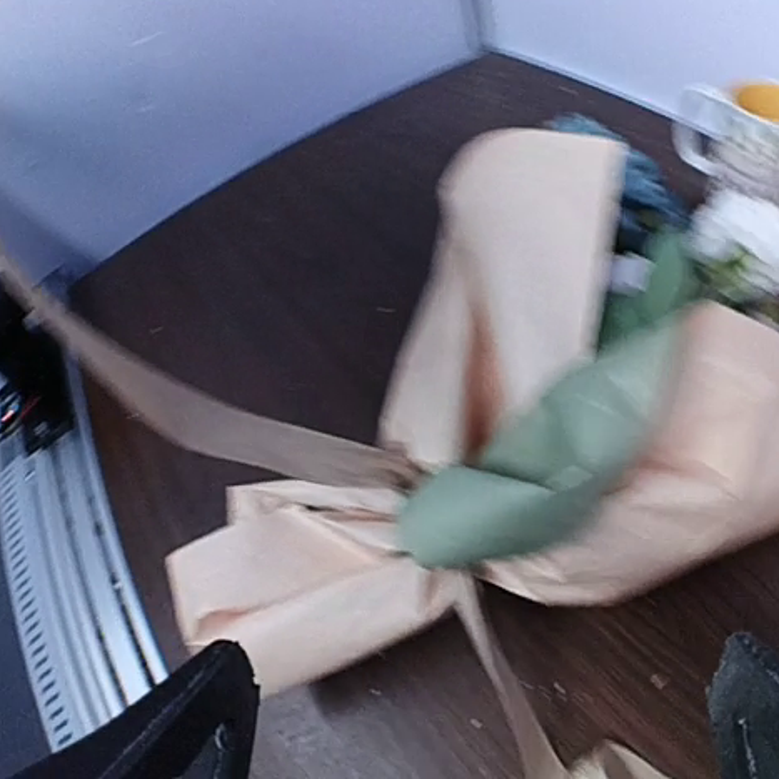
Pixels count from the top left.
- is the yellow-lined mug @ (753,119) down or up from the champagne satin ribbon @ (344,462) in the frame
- Up
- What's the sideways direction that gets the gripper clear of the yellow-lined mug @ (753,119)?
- Left
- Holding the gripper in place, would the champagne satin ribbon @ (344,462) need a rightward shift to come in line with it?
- Yep
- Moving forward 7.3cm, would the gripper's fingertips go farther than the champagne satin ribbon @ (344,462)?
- Nope
